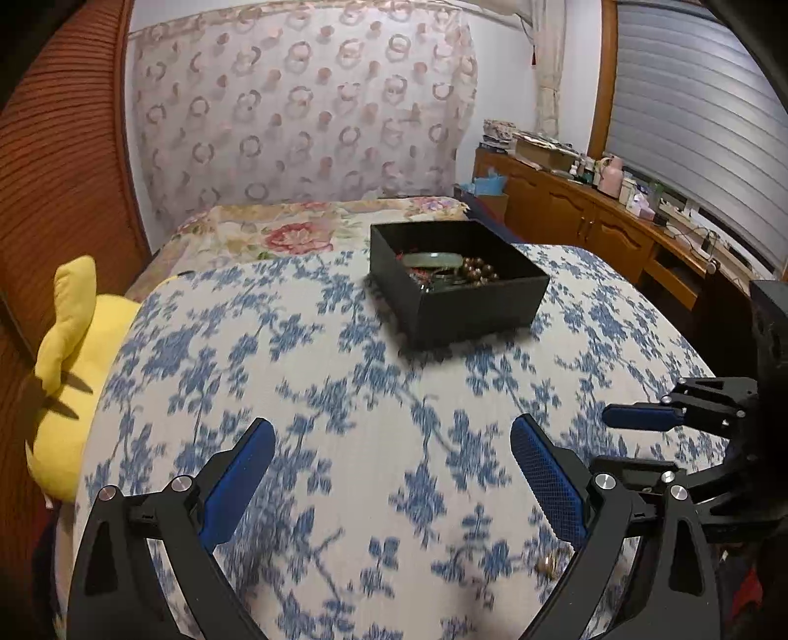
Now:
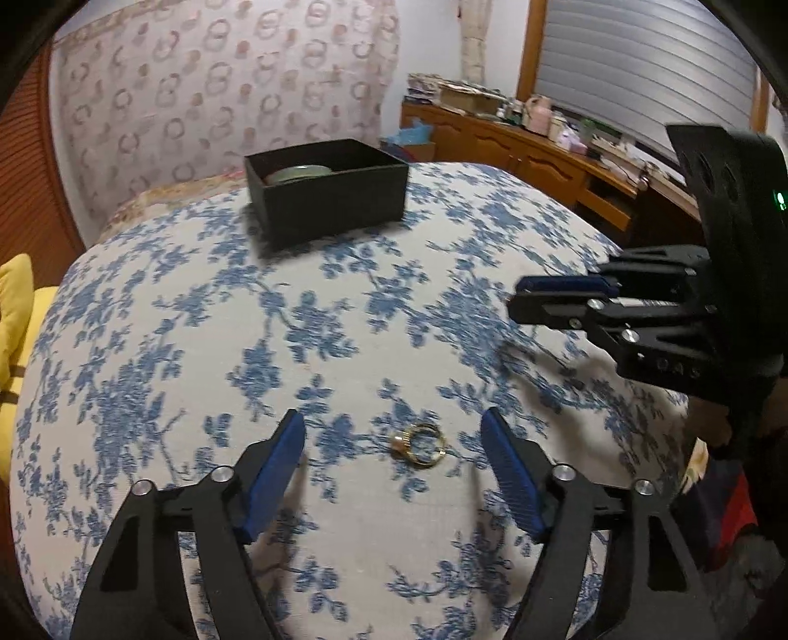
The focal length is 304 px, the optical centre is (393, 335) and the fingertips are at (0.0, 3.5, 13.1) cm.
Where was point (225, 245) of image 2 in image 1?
[355, 330]
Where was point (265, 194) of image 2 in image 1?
[422, 298]
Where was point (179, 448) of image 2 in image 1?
[340, 569]
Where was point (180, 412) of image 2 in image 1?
[338, 531]
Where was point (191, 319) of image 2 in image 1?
[333, 423]
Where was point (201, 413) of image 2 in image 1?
[365, 534]
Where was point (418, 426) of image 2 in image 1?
[557, 549]
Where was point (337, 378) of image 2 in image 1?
[495, 508]
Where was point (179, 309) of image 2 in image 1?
[315, 406]
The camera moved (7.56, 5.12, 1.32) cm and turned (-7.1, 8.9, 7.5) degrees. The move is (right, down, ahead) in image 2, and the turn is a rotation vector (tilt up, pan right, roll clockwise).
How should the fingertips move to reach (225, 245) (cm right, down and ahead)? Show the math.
Match in image 1: (355, 330)
Lens distortion: too large to triangulate
Depth by eye: about 23.1 cm
Right of the camera: about -14.9 cm
Down from the camera: about -7.9 cm
Offset = (right, down, depth) - fingertips = (-14.9, -7.9, 23.1) - (0.0, 3.5, 13.1) = (-14.9, -11.4, 10.0) cm
Would closing now pinch that exact spot? no
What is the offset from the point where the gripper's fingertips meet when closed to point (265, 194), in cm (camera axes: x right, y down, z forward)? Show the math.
Match in image 1: (422, 298)
Lens distortion: too large to triangulate
Depth by eye: about 18.7 cm
Right of the camera: about -9.2 cm
Down from the camera: about -10.1 cm
Offset = (right, down, depth) - fingertips = (-9.2, -10.1, 18.7) - (0.0, 3.5, 13.1) = (-9.2, -13.6, 5.6) cm
Would closing now pinch that exact spot? no
